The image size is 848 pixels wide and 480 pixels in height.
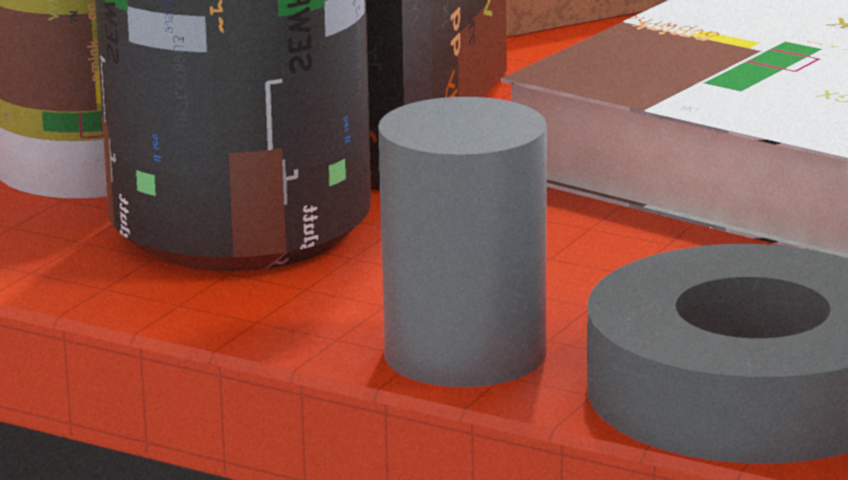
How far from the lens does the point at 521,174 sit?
1.961 feet

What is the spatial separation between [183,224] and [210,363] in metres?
0.046

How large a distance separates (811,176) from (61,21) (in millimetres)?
183

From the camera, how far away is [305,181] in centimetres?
66.2

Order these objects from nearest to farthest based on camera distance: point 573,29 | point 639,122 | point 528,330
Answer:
1. point 528,330
2. point 639,122
3. point 573,29

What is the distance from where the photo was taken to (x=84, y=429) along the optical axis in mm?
654

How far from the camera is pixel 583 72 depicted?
0.719m

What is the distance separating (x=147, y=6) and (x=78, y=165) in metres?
0.079

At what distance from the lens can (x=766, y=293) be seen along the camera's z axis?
616 mm

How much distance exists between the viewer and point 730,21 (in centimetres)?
75.5

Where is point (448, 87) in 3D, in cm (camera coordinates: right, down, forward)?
(0.6, -3.9, 74.3)

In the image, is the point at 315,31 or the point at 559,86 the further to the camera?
the point at 559,86

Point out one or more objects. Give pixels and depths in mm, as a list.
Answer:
- cylinder (464, 240): 598 mm

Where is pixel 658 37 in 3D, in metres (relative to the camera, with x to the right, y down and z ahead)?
(0.060, -0.052, 0.743)

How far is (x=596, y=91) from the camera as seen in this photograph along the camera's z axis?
0.706 meters

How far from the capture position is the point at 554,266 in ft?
2.201

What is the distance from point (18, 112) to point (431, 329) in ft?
0.507

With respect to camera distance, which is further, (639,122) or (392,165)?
(639,122)
